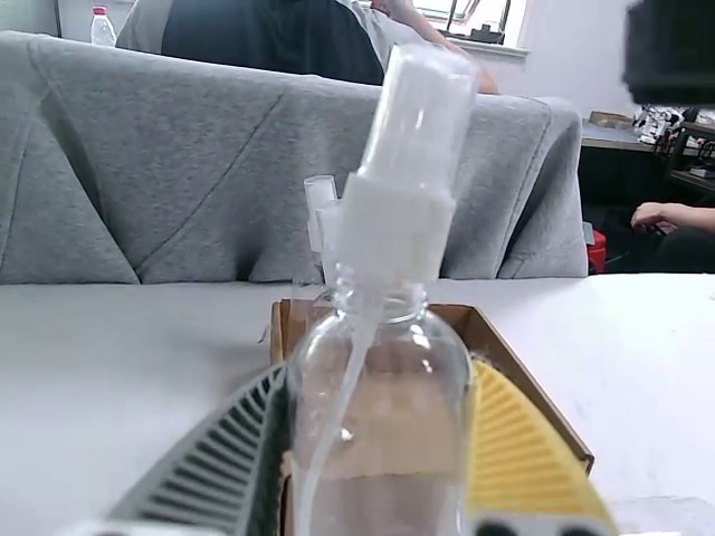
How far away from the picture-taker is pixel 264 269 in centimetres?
46.2

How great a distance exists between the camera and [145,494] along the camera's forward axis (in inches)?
3.11

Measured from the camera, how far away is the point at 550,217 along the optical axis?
0.496 m

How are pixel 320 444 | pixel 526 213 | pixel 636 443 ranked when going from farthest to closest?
pixel 526 213
pixel 636 443
pixel 320 444

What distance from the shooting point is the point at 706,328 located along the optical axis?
0.488 metres

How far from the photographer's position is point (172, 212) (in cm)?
41.3

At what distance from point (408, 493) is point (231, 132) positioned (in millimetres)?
335

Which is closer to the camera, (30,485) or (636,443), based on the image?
(30,485)

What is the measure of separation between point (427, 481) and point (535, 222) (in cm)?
44.3

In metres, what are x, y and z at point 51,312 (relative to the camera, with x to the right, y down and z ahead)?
(-0.233, 0.032, 0.385)

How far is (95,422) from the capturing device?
11.62 inches

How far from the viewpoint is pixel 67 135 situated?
0.358 m

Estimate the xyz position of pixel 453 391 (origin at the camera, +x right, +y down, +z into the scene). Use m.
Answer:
(0.019, 0.025, 0.103)

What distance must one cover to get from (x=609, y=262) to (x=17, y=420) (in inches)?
64.77

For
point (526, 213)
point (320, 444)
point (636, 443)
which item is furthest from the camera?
point (526, 213)

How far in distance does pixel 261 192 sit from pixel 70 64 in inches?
6.12

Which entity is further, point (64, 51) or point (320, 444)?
point (64, 51)

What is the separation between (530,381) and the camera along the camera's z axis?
298 millimetres

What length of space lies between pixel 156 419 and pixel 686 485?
32.4cm

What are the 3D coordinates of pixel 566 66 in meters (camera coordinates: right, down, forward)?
(0.838, -0.814, 2.030)

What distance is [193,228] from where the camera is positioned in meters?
0.425

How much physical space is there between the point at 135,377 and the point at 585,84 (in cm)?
220.8
